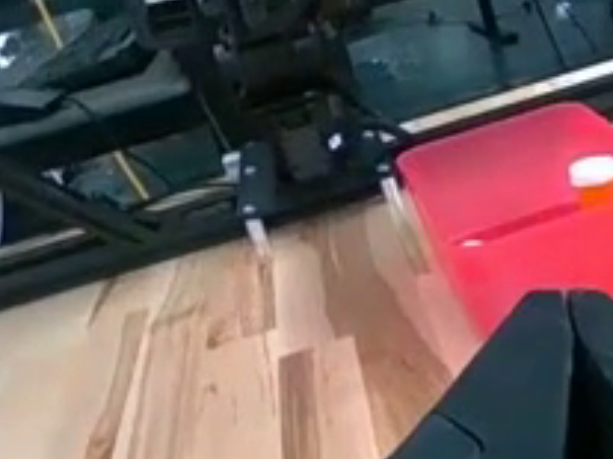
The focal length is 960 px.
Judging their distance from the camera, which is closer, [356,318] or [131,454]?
[131,454]

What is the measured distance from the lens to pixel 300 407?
1.641 feet

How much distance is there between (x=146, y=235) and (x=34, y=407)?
20.1cm

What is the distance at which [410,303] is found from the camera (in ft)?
1.856

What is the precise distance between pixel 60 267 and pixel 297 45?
0.819 ft

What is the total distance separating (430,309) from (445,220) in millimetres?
92

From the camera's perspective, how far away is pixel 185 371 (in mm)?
579

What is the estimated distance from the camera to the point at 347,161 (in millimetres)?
762

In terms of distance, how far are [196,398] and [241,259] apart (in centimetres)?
19.0

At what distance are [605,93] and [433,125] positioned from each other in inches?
5.85

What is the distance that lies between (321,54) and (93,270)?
23.9cm

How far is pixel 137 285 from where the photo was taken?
732mm

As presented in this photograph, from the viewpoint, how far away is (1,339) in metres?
0.723

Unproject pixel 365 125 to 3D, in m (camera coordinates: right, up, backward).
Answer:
(0.050, 0.084, -0.781)

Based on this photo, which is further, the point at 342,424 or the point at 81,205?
the point at 81,205

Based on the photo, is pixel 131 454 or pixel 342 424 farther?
pixel 131 454

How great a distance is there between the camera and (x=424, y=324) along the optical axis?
21.10 inches

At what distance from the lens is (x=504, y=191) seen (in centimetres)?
62.5

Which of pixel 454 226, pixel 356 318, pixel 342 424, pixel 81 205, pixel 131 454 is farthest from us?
pixel 81 205

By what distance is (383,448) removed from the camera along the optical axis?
1.450 ft

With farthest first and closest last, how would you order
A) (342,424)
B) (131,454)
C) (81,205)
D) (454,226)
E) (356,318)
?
(81,205) → (454,226) → (356,318) → (131,454) → (342,424)

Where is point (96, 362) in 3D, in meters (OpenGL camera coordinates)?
(-0.125, -0.081, -0.633)

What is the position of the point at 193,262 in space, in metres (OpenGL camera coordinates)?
(-0.079, -0.023, -0.744)
